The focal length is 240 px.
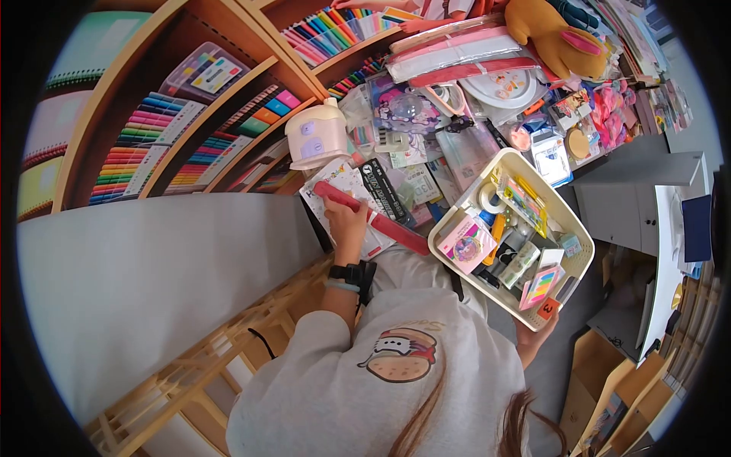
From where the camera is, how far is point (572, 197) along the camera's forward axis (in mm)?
1120

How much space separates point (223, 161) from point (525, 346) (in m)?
0.850

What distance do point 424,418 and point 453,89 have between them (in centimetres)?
52.5

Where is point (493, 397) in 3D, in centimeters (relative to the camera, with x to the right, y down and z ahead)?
(12.4, 18.1, 17.1)

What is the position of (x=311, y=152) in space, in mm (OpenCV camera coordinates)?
(-132, -151, 465)

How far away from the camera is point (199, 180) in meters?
0.504

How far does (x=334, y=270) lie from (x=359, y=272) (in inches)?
1.98

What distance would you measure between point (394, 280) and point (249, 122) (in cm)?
44.8

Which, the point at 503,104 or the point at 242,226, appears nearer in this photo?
the point at 503,104

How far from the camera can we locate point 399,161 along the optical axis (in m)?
0.517

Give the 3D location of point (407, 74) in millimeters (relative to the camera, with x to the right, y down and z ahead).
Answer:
(63, -283, 373)

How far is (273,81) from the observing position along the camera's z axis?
0.332 meters

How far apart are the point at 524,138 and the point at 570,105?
0.556 feet

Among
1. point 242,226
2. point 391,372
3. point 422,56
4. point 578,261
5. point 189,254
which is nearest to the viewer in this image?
point 391,372

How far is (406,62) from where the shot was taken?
36.9cm

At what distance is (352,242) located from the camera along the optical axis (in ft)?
1.402

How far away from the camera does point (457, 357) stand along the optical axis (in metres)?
0.203

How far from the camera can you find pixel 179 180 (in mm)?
430

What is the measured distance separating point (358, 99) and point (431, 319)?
456 millimetres

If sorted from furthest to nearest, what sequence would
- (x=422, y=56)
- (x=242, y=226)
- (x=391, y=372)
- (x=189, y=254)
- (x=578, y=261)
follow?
(x=242, y=226) → (x=189, y=254) → (x=578, y=261) → (x=422, y=56) → (x=391, y=372)

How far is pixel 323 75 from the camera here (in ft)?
1.294

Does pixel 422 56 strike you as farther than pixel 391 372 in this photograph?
Yes

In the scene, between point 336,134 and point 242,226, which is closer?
point 336,134
